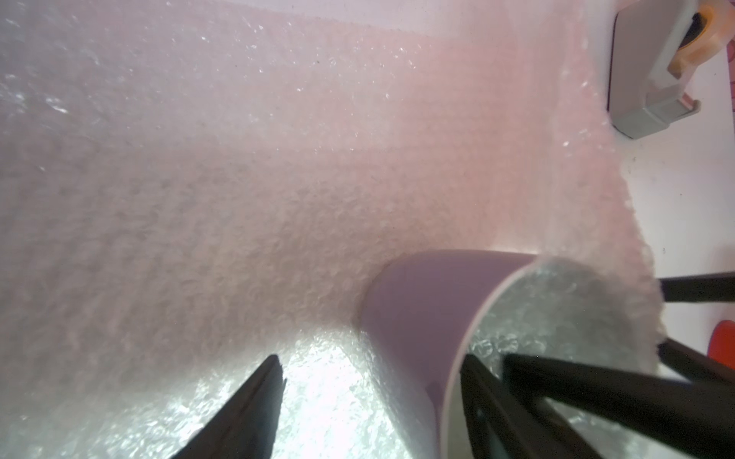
gripper move toward the bubble wrap sheet near (x=236, y=150) = Left 0.064 m / up 0.063 m / forward 0.064 m.
